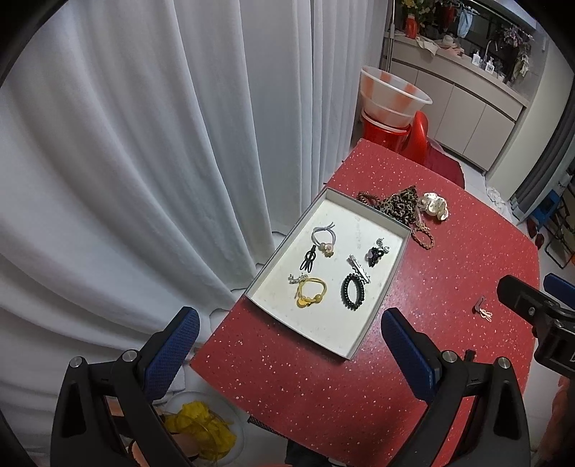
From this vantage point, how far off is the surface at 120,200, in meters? Roughly 0.296 meters.
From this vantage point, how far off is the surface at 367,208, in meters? Roughly 0.450 meters.
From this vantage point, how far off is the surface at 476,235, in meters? Roughly 0.437 meters.
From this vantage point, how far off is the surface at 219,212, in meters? Roughly 0.536 meters.
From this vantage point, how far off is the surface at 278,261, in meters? Roughly 0.430 meters.
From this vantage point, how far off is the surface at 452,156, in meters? Roughly 1.442 meters.
